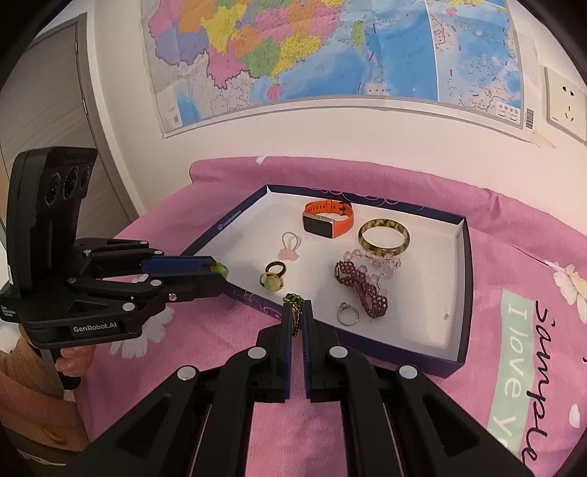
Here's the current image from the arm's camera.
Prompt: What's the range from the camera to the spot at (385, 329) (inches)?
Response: approx. 6.7 inches

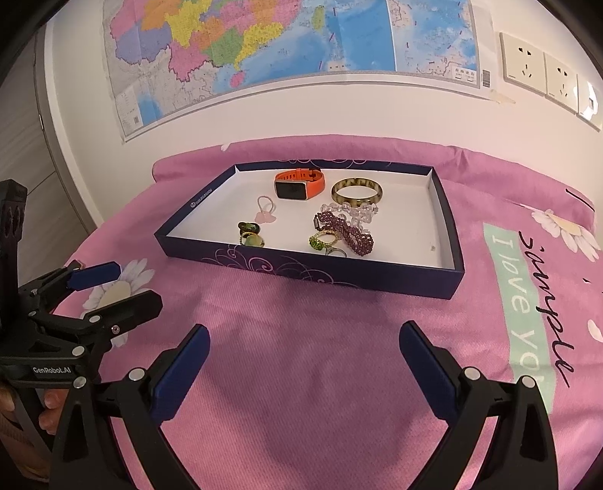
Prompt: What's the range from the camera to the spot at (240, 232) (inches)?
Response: approx. 9.6 inches

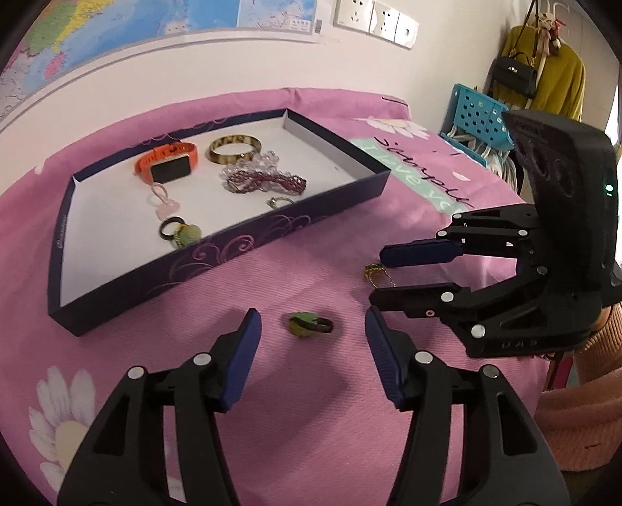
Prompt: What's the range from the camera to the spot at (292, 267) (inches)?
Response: approx. 6.4 inches

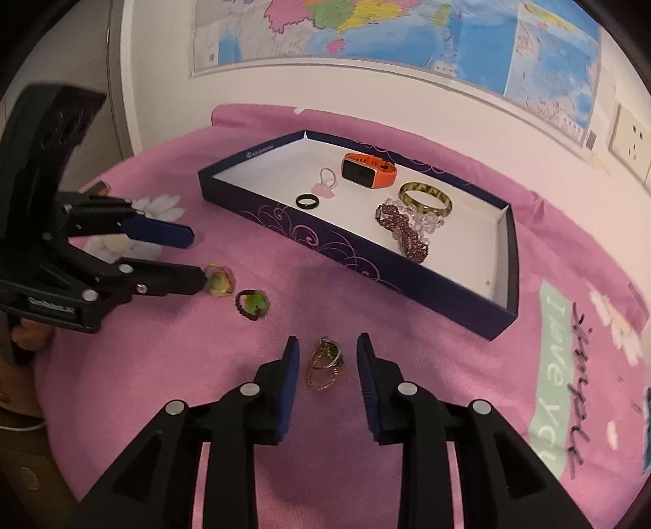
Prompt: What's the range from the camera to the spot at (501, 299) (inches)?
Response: approx. 6.1 inches

